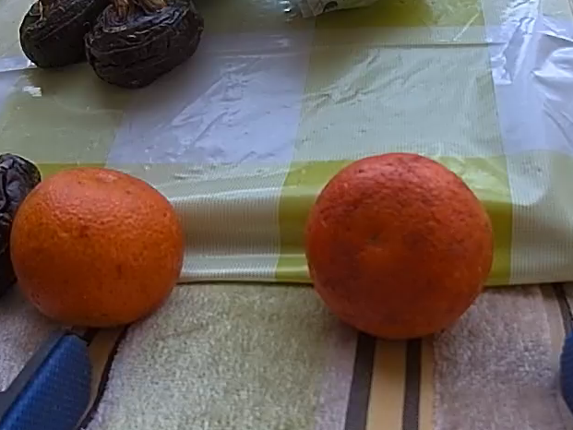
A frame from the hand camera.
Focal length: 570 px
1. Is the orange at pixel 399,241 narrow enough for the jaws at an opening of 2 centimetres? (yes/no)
no
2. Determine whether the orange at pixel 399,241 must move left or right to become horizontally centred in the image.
left
